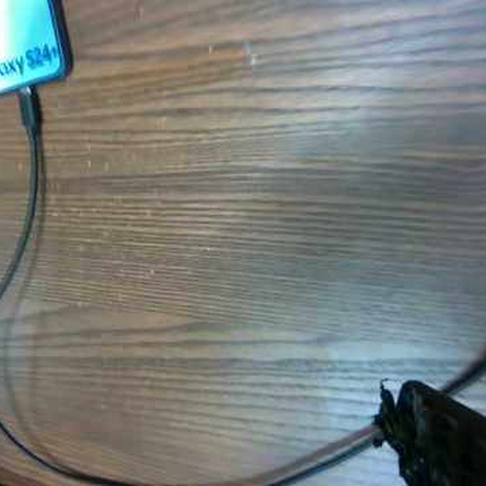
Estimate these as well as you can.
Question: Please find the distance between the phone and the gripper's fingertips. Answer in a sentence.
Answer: I'd put it at 248 millimetres.

